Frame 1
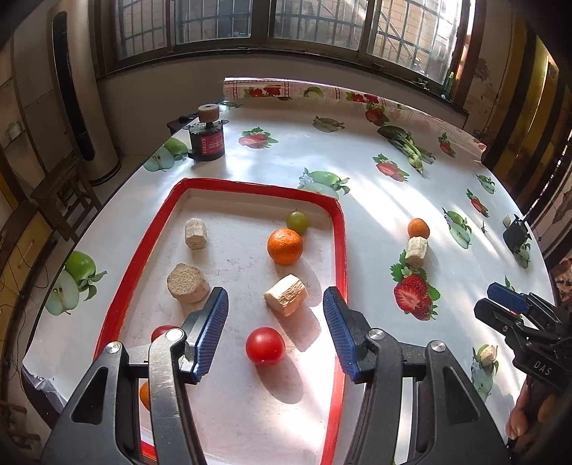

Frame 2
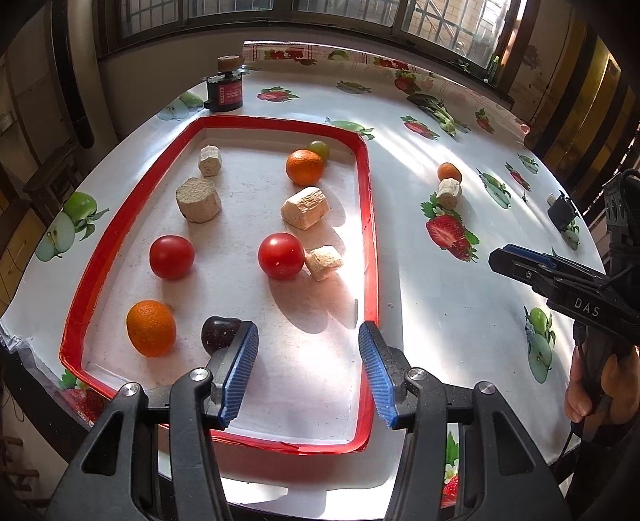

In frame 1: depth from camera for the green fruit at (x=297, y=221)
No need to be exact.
242 millimetres
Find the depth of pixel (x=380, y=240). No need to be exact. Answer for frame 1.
261 millimetres
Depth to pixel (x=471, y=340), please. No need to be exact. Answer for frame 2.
168 millimetres
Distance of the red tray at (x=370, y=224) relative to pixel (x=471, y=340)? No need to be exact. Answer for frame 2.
133 millimetres
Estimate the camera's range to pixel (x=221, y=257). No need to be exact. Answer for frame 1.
229 millimetres
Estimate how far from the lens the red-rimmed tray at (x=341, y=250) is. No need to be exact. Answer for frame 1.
219 millimetres
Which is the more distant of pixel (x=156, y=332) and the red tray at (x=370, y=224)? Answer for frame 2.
the red tray at (x=370, y=224)
